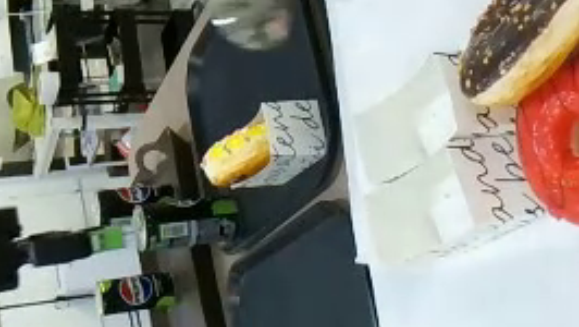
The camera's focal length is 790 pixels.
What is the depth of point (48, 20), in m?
3.232
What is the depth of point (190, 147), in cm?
100.6
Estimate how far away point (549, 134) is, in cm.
39.0
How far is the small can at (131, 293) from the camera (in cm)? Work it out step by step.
Physical span ~ 10.5 cm
Opposite edges: (101, 297), (173, 289)
Apparent span = sqrt((173 - 101)**2 + (297 - 289)**2) = 72 px
Depth = focal length * physical span / apparent span = 790 * 10.5 / 72 = 115.2 cm
